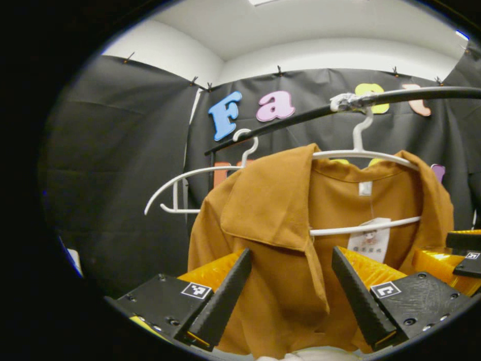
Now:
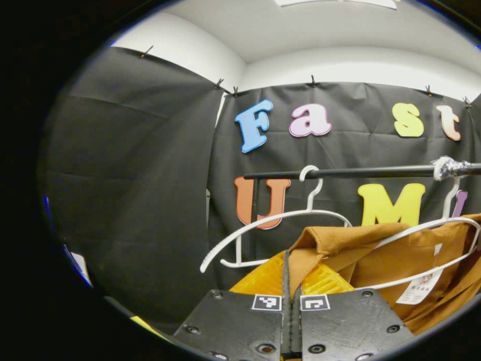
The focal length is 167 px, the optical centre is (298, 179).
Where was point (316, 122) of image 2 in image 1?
[280, 107]
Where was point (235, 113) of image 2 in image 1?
[208, 106]
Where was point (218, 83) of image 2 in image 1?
[193, 80]
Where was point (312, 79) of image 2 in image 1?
[278, 69]
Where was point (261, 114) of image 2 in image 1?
[231, 104]
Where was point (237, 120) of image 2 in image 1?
[211, 112]
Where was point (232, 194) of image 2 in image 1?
[207, 181]
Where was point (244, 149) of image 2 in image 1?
[216, 137]
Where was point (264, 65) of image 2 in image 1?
[239, 61]
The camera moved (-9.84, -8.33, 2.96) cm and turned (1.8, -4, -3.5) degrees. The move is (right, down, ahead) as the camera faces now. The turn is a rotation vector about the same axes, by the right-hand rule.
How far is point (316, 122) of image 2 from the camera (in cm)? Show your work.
In image 1: (280, 107)
Lens distortion: too large to triangulate
Depth by eye ≈ 79.0 cm
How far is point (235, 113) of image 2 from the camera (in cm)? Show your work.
In image 1: (208, 106)
Lens distortion: too large to triangulate
Depth by eye ≈ 90.0 cm
